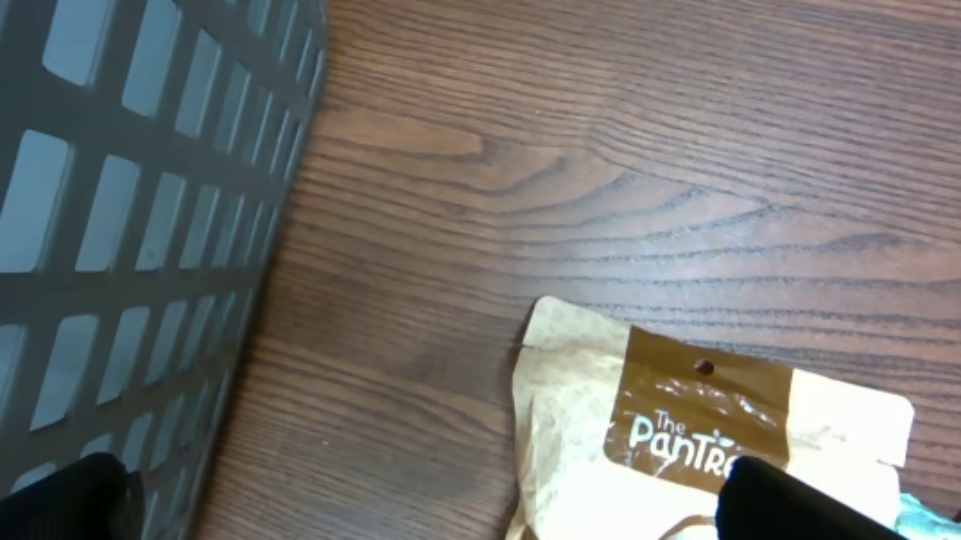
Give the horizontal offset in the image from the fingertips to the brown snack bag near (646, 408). right: 0.098 m
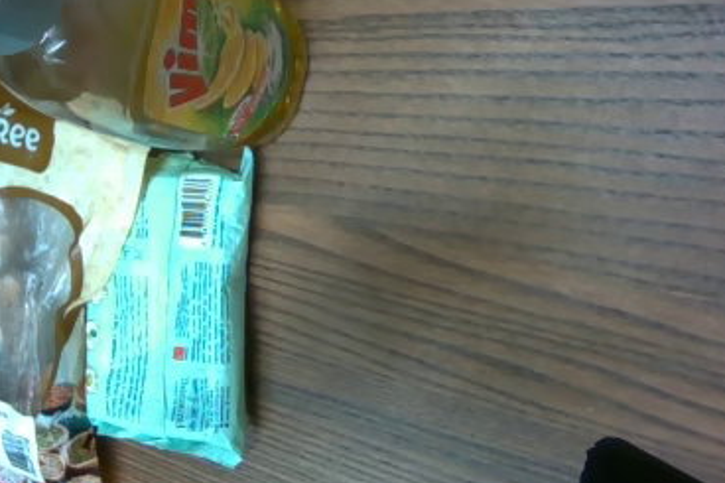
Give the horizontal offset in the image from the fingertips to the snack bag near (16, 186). left: 0.112 m
